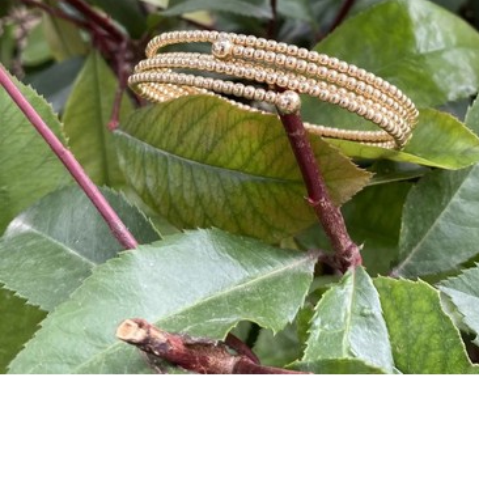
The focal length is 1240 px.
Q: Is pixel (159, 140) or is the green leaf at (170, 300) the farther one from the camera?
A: The more distant is pixel (159, 140).
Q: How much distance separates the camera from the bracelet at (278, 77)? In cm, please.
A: It's 26.8 cm away.
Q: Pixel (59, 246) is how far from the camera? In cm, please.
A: Maybe 29.2 cm.
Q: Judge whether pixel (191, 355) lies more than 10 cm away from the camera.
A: yes
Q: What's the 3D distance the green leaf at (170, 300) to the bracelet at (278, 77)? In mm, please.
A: Somewhere around 52 mm.
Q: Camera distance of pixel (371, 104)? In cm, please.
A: I'd estimate 28.3 cm.
